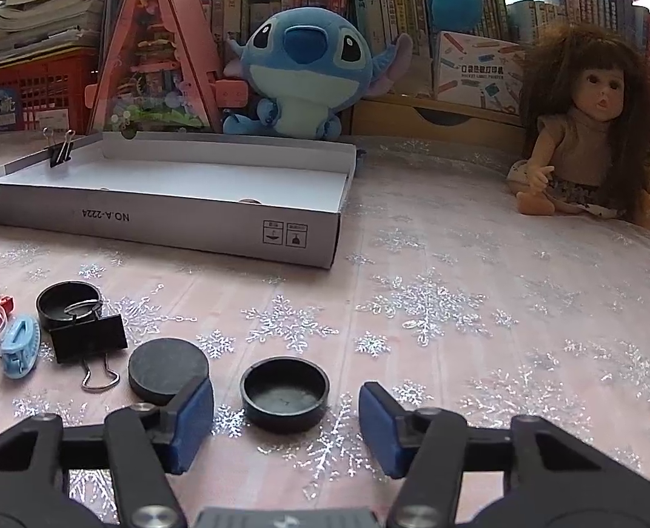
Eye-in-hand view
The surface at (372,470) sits 14.4 cm from the camera.
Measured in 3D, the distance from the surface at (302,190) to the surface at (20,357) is 29.5 cm.
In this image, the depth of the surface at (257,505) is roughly 12.6 cm.
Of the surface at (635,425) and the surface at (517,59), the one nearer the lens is the surface at (635,425).
